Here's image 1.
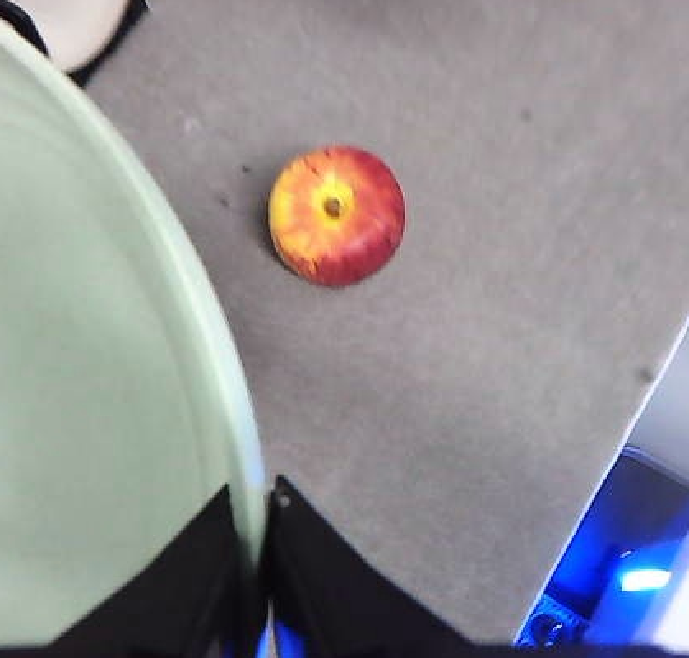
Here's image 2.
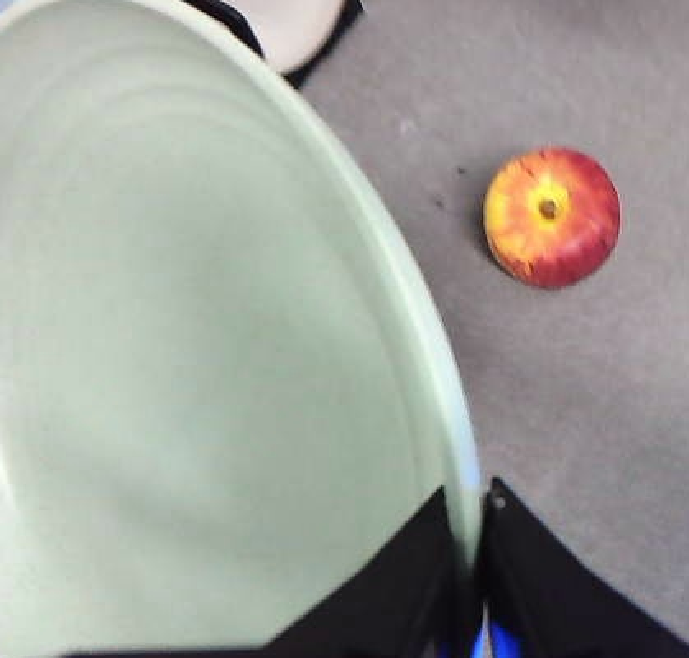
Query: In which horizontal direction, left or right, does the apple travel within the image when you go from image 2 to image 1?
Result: left
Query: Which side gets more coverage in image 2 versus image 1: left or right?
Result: left
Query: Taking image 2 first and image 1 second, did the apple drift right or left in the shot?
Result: left
